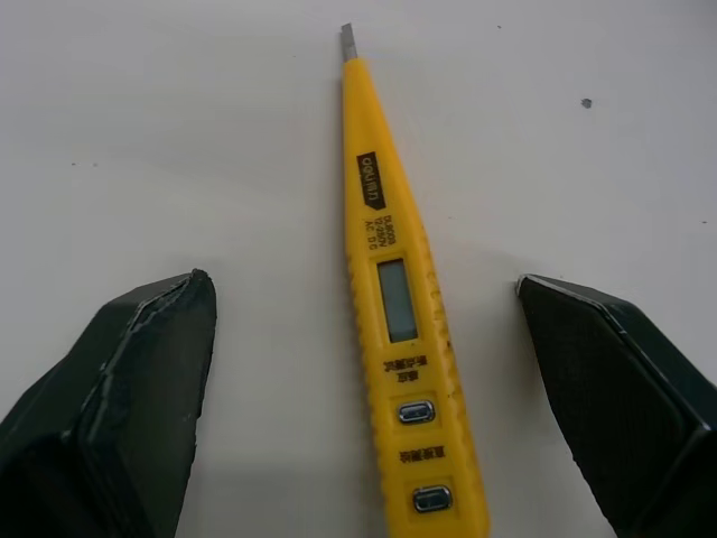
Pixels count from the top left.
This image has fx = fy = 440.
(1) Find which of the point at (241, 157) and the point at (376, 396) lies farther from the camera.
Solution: The point at (241, 157) is the farther one.
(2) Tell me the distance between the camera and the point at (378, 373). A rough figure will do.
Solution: 9 cm.
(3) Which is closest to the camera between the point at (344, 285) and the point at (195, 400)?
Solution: The closer one is the point at (195, 400).
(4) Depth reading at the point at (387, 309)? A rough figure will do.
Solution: 9 cm from the camera.
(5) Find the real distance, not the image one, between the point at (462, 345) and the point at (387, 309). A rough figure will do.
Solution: ~2 cm
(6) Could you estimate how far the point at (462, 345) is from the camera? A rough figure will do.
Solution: It's 10 cm away.
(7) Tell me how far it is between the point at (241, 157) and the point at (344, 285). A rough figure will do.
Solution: My estimate is 5 cm.
